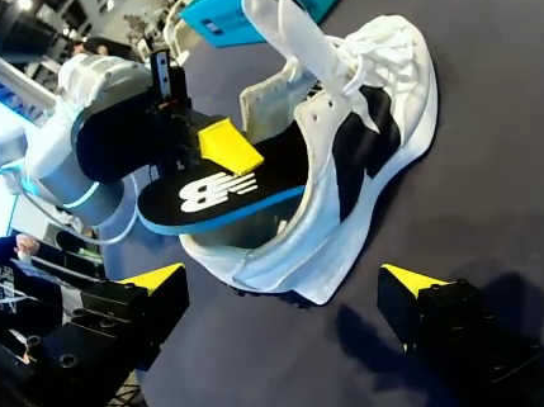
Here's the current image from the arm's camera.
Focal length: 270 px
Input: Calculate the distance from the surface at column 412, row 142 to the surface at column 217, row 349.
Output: 0.287 meters.
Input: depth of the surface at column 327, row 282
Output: 0.201 meters.
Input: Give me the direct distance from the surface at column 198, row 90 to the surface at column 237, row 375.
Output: 0.563 meters.
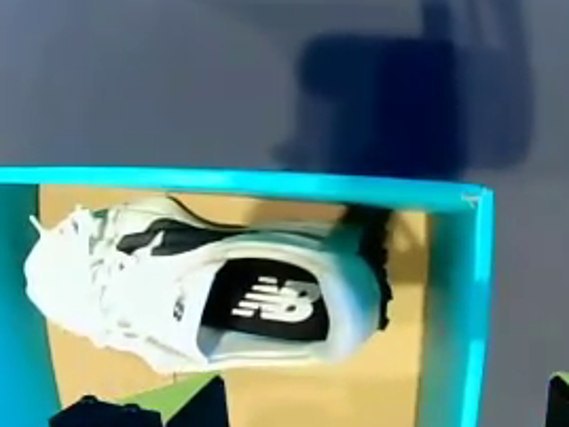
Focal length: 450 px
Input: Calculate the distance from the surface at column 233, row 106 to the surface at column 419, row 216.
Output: 0.170 meters.
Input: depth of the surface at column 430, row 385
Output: 0.288 meters.
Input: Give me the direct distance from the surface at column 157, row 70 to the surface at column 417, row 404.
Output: 0.354 meters.
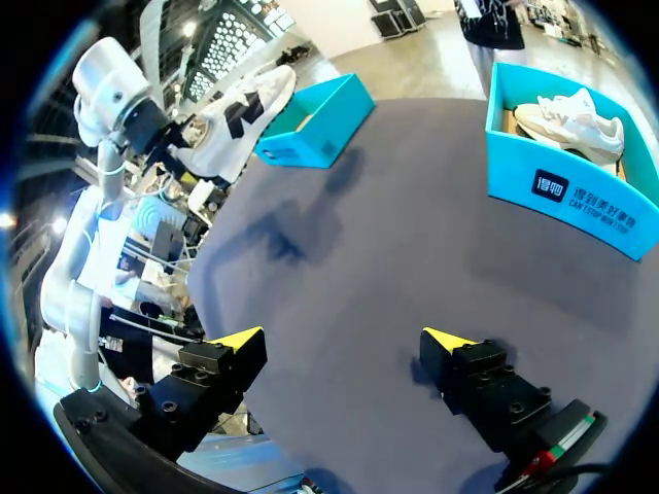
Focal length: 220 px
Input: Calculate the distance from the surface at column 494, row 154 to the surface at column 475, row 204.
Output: 0.110 meters.
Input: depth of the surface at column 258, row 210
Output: 0.672 meters.
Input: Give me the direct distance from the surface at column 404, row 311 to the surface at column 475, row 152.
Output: 0.347 meters.
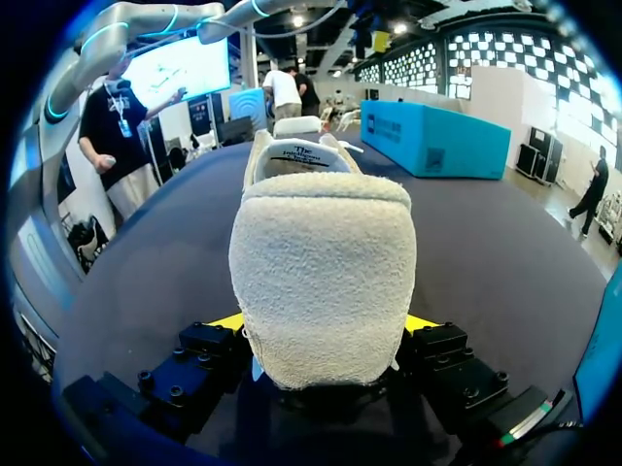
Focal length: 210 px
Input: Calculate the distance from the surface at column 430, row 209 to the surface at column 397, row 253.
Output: 0.239 meters.
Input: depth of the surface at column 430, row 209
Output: 0.259 meters.
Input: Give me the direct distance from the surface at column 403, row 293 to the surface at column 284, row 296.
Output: 0.040 meters.
